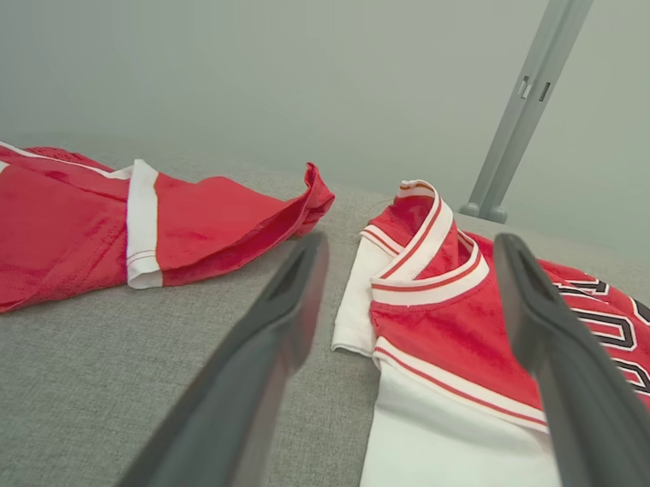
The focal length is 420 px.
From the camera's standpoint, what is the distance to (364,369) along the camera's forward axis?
252 millimetres

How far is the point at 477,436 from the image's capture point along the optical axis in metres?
0.215

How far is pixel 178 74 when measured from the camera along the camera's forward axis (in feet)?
2.152

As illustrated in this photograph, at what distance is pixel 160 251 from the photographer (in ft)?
0.912

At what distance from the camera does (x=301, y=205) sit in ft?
0.977

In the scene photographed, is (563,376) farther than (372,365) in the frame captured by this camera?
No

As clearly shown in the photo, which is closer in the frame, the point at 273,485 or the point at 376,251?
the point at 273,485

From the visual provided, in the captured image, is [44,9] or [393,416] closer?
[393,416]

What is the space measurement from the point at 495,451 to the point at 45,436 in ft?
0.694

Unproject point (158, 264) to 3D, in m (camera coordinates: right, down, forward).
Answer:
(-0.098, 0.012, 0.271)

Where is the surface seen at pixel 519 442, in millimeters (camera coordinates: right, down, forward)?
(102, 106, 211)

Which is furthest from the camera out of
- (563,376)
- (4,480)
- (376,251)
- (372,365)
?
(376,251)

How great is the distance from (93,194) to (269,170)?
0.190 metres

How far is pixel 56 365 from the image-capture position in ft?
0.753

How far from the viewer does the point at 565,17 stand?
1.748ft

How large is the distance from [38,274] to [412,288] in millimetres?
218

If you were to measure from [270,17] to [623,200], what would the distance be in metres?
0.686

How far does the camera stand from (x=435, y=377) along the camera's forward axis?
0.232m

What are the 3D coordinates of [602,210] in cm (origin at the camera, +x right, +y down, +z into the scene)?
(52.5, -6.1, 71.7)

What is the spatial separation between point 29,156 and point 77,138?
0.134 meters

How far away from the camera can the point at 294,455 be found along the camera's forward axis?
20.8 cm

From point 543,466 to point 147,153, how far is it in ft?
1.398

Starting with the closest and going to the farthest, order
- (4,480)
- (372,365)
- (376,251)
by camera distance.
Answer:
(4,480) < (372,365) < (376,251)
